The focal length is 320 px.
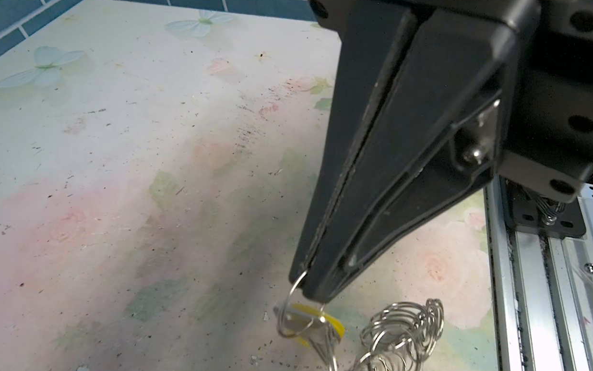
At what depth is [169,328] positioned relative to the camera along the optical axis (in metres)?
0.269

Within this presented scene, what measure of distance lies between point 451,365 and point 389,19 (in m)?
0.242

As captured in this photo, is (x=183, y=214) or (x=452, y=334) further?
(x=183, y=214)

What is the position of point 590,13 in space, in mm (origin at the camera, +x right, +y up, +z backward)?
(60, 33, -60)

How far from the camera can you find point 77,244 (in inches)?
12.99

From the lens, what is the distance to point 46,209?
36.1 cm

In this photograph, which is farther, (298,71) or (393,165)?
(298,71)

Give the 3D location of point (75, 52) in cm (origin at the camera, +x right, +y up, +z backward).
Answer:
(-33.5, 19.0, -55.5)

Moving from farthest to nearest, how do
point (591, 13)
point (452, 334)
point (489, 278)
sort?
point (489, 278), point (452, 334), point (591, 13)

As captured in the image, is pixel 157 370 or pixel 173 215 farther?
pixel 173 215

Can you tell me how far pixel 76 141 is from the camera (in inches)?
16.66

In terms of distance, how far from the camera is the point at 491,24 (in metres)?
0.062

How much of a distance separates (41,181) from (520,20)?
454 millimetres

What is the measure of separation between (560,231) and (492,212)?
60 mm

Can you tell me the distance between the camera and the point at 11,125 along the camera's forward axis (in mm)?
454

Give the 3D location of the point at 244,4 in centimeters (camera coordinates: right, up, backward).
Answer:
(-9.5, 32.3, -65.6)

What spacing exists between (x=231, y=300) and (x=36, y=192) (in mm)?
253

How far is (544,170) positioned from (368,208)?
56mm

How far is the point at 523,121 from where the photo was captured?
8.6cm

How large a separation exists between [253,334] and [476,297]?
188 mm

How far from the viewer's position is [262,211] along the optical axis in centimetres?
33.2

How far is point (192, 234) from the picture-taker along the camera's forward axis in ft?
1.059

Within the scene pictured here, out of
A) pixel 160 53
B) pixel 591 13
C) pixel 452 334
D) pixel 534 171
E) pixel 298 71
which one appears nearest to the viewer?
pixel 591 13
